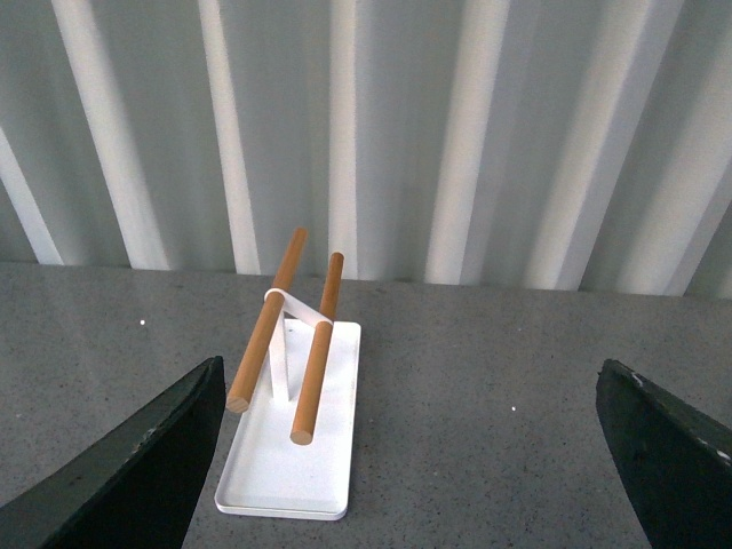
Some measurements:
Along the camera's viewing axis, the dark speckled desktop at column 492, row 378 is 0.51 m out.
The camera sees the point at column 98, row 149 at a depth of 0.58 m.
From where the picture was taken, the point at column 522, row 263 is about 0.68 m away.
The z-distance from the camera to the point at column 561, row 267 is 0.66 m.
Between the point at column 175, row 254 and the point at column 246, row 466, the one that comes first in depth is the point at column 246, row 466.
